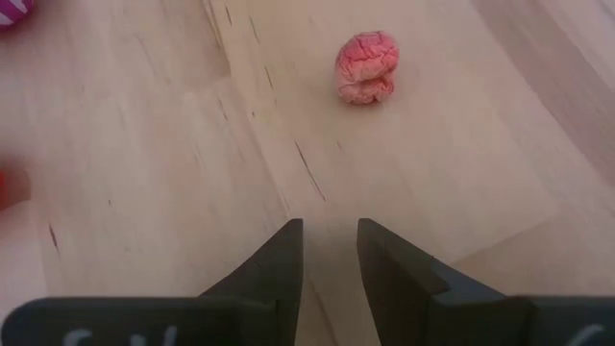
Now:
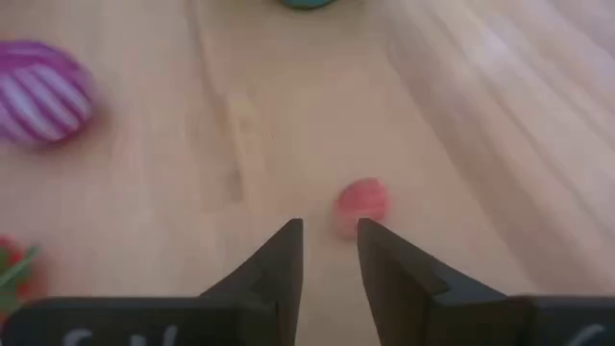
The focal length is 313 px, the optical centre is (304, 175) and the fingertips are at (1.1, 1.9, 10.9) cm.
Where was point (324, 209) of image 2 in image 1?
[324, 68]
